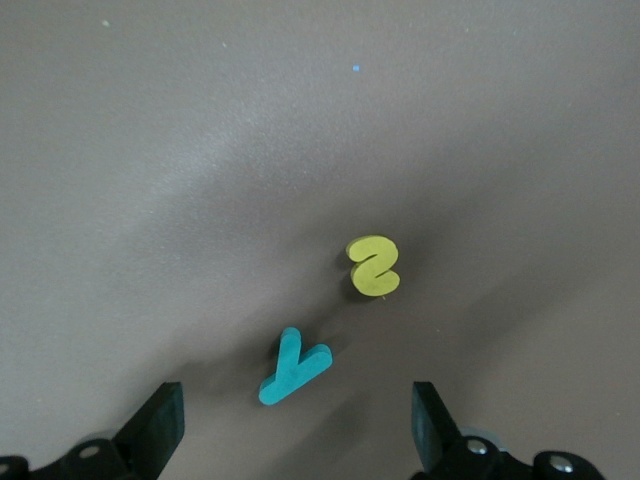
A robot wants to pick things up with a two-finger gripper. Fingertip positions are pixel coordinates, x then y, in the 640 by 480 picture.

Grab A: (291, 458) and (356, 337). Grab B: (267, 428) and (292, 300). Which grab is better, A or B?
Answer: B

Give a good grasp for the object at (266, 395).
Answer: [[255, 428], [316, 303]]

